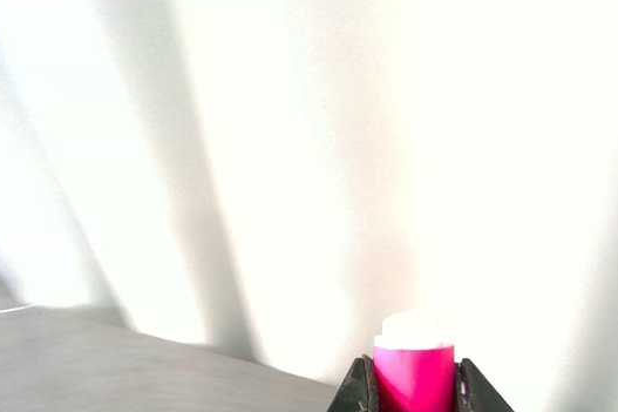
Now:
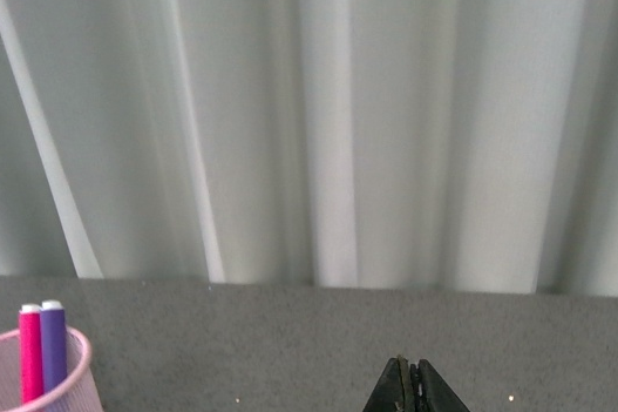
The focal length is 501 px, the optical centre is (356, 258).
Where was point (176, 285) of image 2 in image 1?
hidden
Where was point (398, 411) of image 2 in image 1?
on the gripper
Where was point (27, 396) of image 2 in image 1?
out of view
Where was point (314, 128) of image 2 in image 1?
out of view
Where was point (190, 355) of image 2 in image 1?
out of view
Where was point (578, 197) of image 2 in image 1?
out of view
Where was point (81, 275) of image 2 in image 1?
[261, 355]
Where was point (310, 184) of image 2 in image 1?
out of view
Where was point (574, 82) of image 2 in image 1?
out of view
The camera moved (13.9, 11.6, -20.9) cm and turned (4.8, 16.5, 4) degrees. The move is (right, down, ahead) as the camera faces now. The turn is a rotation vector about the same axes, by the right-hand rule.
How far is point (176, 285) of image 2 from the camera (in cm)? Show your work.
Same point in image 1: hidden, so can't triangulate
Estimated depth ≈ 61.0 cm
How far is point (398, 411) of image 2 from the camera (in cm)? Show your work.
Same point in image 1: it moves with the camera, so can't triangulate
Estimated depth ≈ 8.0 cm
